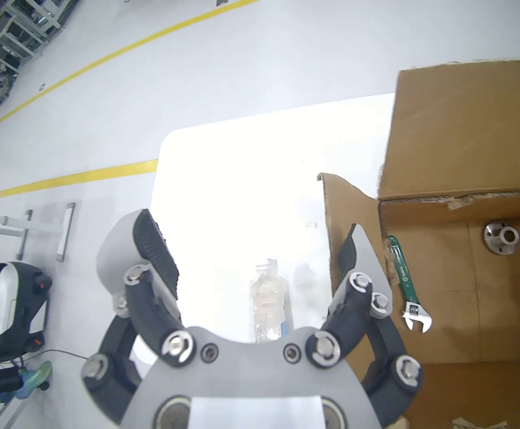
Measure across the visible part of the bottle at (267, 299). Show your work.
Real size ~ 7.4 cm
Endpoints: (252, 301), (289, 297)
Apparent size = sqrt((289 - 252)**2 + (301 - 297)**2) = 37 px
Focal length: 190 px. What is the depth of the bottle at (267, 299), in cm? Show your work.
Depth = focal length * real size / apparent size = 190 * 7.4 / 37 = 38.0 cm
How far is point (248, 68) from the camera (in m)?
1.349
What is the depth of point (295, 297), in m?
0.360
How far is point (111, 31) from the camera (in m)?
2.055
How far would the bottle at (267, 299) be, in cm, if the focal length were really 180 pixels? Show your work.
Depth = focal length * real size / apparent size = 180 * 7.4 / 37 = 36.0 cm
